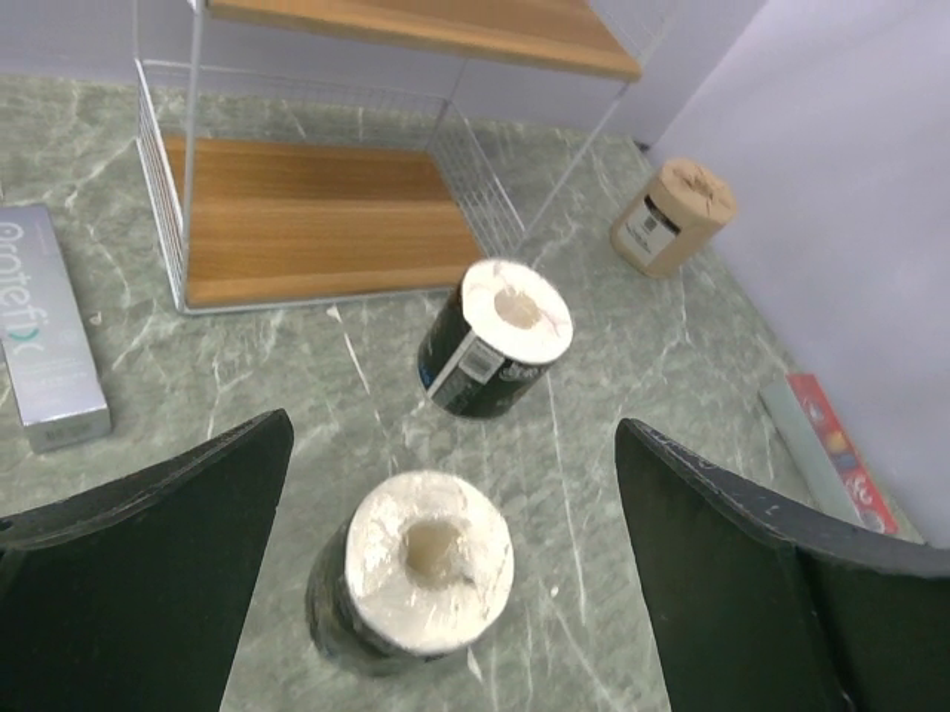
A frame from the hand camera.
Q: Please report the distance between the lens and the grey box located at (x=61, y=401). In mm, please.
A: 341
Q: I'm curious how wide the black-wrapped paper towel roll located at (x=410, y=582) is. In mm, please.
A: 91
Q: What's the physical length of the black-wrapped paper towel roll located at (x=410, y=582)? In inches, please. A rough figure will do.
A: 5
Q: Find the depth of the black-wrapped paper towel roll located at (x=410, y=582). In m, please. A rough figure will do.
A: 0.30
